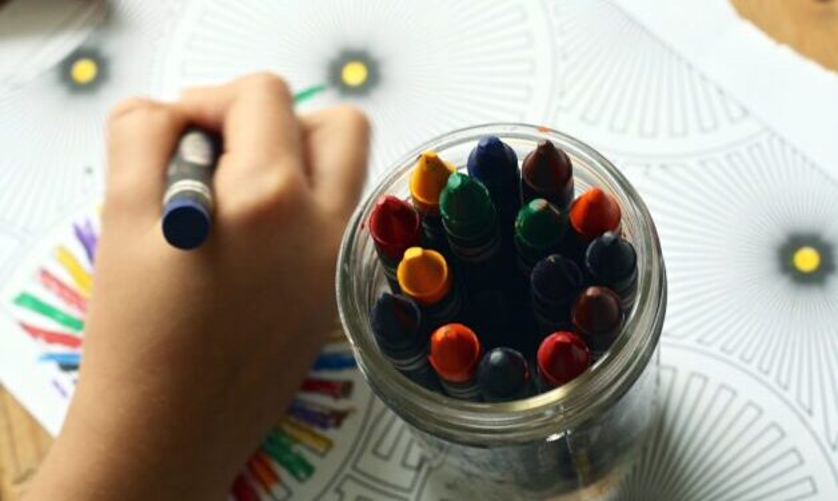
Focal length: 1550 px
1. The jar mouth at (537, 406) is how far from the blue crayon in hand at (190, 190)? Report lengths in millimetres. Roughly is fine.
122 mm.
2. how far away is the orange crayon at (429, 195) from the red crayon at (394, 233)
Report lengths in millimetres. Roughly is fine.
11 mm.
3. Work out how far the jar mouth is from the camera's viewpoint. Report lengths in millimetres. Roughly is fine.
315 mm.
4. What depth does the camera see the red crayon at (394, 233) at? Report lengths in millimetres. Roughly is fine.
329 mm.
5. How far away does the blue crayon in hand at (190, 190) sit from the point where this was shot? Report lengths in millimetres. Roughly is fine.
393 mm.
